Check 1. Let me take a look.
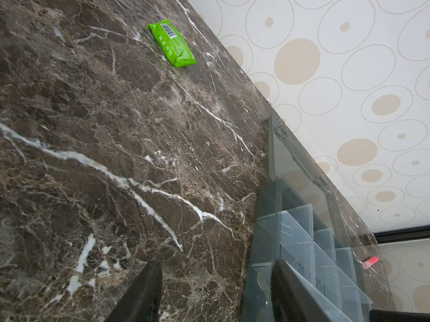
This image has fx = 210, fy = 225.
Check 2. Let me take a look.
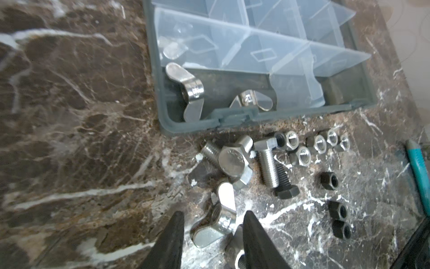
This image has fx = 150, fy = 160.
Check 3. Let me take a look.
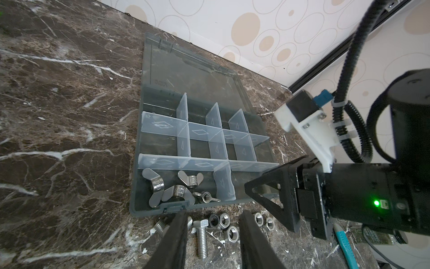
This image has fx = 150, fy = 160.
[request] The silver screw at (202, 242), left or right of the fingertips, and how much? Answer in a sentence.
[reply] The side-to-side move that centers the gripper on the silver screw at (202, 242) is 1.6 centimeters left.
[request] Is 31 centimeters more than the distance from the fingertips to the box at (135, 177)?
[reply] Yes
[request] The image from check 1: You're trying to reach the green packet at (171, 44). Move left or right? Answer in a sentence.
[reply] For alignment with the green packet at (171, 44), the direction of travel is left.
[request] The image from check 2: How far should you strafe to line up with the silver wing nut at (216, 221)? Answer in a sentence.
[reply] The lateral move that lines the hand up with the silver wing nut at (216, 221) is 0.4 centimeters right.
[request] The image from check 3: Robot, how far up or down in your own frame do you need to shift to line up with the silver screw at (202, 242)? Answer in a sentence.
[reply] In the tool frame, the silver screw at (202, 242)'s up/down displacement from the approach line is 15.3 centimeters down.
